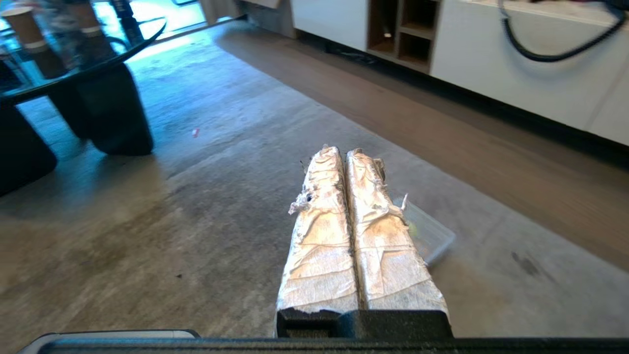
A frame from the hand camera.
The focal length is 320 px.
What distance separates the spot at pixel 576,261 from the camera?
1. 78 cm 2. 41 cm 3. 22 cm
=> 1
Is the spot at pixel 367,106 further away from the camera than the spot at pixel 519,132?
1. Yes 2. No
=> 1
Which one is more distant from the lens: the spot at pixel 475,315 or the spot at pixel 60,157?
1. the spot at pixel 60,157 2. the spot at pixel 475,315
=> 1
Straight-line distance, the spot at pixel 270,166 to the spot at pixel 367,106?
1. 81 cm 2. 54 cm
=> 2
